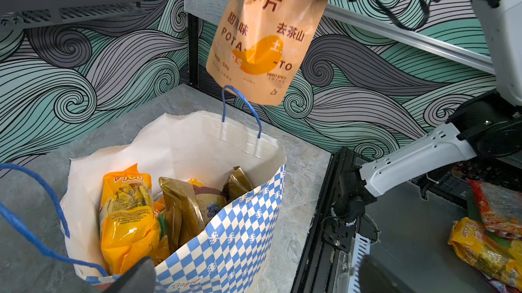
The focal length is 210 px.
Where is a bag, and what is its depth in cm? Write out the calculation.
Pixel: (274, 10)
Edges: (227, 5), (312, 39)
Apparent size = sqrt((312 - 227)^2 + (39 - 5)^2) = 92 px
Physical size: about 15.0 cm
Distance = focal length * physical size / apparent size = 210 * 15.0 / 92 = 34.2 cm
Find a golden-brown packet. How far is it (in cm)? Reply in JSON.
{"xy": [237, 185], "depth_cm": 43.3}
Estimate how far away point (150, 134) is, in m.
0.364
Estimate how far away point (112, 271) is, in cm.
26.0
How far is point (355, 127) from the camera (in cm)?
78.4
